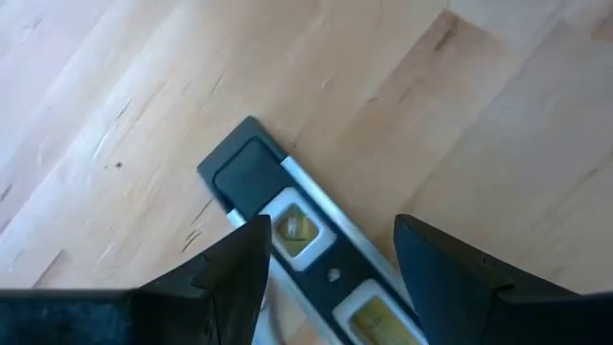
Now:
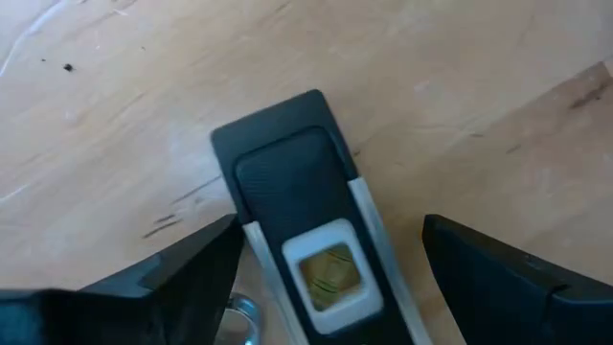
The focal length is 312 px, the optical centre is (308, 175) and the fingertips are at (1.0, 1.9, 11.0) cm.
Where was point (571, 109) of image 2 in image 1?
[435, 51]
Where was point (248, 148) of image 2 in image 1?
[218, 166]
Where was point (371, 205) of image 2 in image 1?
[301, 172]
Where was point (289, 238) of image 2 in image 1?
[257, 211]
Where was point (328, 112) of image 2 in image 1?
[259, 126]
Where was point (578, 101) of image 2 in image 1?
[438, 43]
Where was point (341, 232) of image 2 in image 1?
[289, 197]
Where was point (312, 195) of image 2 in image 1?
[264, 178]
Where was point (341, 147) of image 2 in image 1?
[272, 143]
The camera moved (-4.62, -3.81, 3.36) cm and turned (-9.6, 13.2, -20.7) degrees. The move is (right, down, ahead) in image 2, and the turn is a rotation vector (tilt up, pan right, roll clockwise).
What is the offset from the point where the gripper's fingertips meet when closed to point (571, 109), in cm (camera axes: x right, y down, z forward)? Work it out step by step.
In image 1: (435, 51)
Lens distortion: small
Corrected for the turn = (435, 51) rotated by (9.6, -13.2, 20.7) degrees = (408, 41)
Shift in x = 408 − 571 = -163 px
Pixels from centre = 408 − 308 = 100 px
Depth = (focal length × move right − pixels from centre × move ahead) / shift = (312 × (-4.62) − 100 × 3.36) / (-163) = (-1441.44 − 336) / (-163) = -1777.44 / (-163) = 10.9 cm
Right of the camera = (x − centre x) × depth / focal length = (571 − 308) × 10.9 / 312 = 9.2 cm
Down from the camera = (y − centre y) × depth / focal length = (109 − 175) × 10.9 / 312 = -2.3 cm
From the fingertips = (right, down, depth) − fingertips = (9.2, -2.3, 10.9) − (1.0, 1.9, 11.0) = (8.2, -4.2, -0.1) cm
If I closed now, would that point be between the fingertips? no
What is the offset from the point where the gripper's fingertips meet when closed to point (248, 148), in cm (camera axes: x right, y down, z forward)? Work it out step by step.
In image 1: (218, 166)
Lens distortion: small
Corrected for the turn = (218, 166) rotated by (9.6, -13.2, 20.7) degrees = (151, 61)
Shift in x = 151 − 248 = -97 px
Pixels from centre = 151 − 308 = -157 px
Depth = (focal length × move right − pixels from centre × move ahead) / shift = (312 × (-4.62) − (-157) × 3.36) / (-97) = (-1441.44 − (-527.52)) / (-97) = -913.92 / (-97) = 9.4 cm
Right of the camera = (x − centre x) × depth / focal length = (248 − 308) × 9.4 / 312 = -1.8 cm
Down from the camera = (y − centre y) × depth / focal length = (148 − 175) × 9.4 / 312 = -0.8 cm
From the fingertips = (right, down, depth) − fingertips = (-1.8, -0.8, 9.4) − (1.0, 1.9, 11.0) = (-2.8, -2.7, -1.6) cm
If I closed now, would that point be between the fingertips? no
